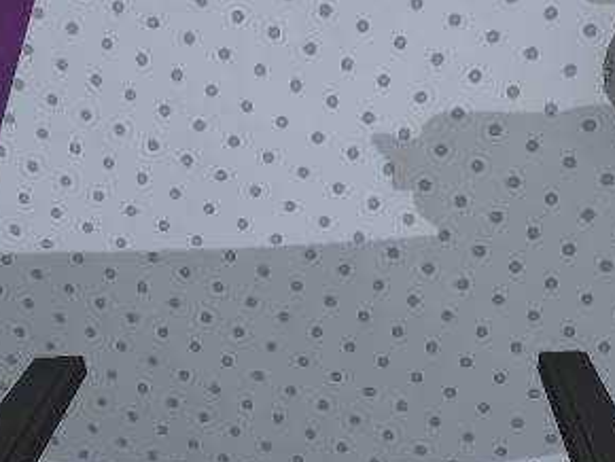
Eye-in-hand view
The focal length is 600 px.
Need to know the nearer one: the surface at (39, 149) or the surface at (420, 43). The surface at (420, 43)
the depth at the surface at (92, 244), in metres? 0.378 m
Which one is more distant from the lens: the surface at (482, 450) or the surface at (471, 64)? The surface at (482, 450)
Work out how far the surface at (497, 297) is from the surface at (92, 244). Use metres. 0.240 m
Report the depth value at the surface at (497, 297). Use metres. 0.330 m
